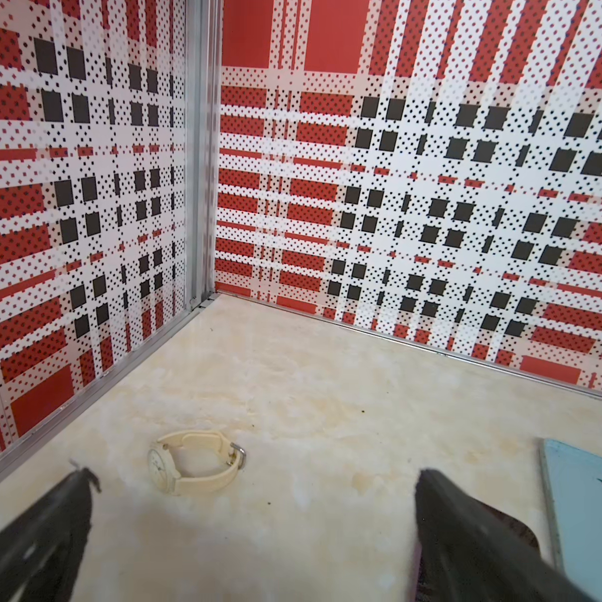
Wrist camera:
If someone blew on the cream wristwatch at pixel (192, 464) from the side facing away from the middle of the photo, which way would it drift in the image, left or right? right
Splitting the photo into two halves along a vertical line through the gripper, is the cream wristwatch at pixel (192, 464) missing from the right or left part? right
